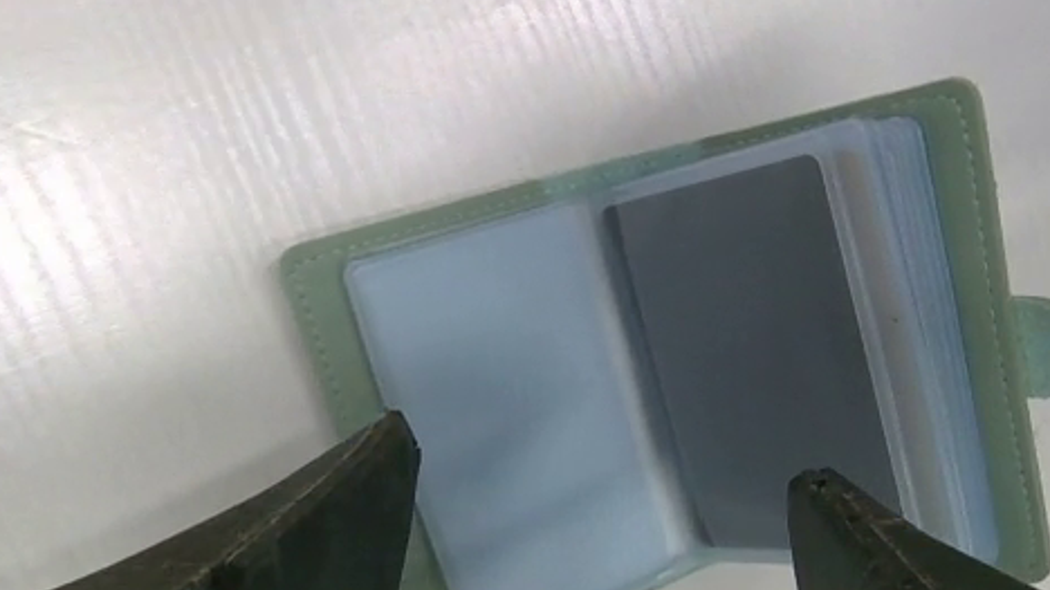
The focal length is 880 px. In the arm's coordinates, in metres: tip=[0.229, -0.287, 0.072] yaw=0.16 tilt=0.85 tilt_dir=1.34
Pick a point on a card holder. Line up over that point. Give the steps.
Card holder: at (573, 333)
Where the gripper would land: (513, 439)
Offset right in the image: about 0.014 m
Offset up in the image: about 0.024 m
Image right, in the arm's axes = (cos(yaw), sin(yaw)) = (cos(0.16), sin(0.16)) = (0.987, 0.159)
Image up, in the arm's axes = (-sin(yaw), cos(yaw)) = (-0.159, 0.987)
Move = offset right * image right + offset up * image up = 0.014 * (0.987, 0.159) + 0.024 * (-0.159, 0.987) = (0.010, 0.026) m
New position = tip + move = (0.229, -0.287) + (0.010, 0.026) = (0.239, -0.261) m
Distance to move = sqrt(0.010^2 + 0.026^2) = 0.028 m
Lined up already (within 0.02 m)? 0.028 >= 0.02, so no
